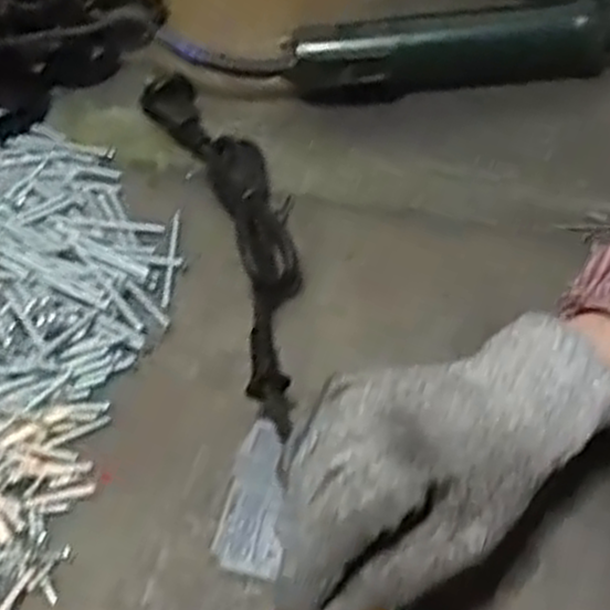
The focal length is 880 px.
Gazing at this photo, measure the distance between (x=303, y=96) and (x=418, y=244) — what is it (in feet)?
0.42

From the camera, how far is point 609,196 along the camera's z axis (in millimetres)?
472

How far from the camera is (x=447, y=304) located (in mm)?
449

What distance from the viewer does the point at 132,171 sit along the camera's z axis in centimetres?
51.9

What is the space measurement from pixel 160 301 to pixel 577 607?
0.24 metres

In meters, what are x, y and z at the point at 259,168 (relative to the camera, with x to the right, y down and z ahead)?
(-0.026, -0.077, 0.494)

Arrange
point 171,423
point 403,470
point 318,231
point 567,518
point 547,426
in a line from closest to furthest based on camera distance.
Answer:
point 403,470 → point 547,426 → point 567,518 → point 171,423 → point 318,231

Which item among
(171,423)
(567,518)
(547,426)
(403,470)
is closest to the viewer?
(403,470)

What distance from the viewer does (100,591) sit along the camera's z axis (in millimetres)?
388

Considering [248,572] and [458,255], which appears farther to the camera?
[458,255]

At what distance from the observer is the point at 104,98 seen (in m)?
0.56

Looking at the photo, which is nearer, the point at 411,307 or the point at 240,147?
the point at 411,307

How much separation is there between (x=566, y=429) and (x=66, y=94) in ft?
1.26

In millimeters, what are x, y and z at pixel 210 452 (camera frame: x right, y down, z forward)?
(-44, 69, 421)

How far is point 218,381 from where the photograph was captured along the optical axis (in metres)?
0.44

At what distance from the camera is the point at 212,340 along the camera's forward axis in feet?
1.48

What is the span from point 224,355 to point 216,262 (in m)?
0.06

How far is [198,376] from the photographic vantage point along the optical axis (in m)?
0.44

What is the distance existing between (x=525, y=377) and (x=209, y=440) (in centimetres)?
15.9

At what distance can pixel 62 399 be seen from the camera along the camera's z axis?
432mm

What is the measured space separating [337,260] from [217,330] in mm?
73

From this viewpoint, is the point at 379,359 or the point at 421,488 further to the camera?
the point at 379,359

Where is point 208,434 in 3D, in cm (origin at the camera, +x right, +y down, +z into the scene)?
(-4.6, 6.2, 42.6)
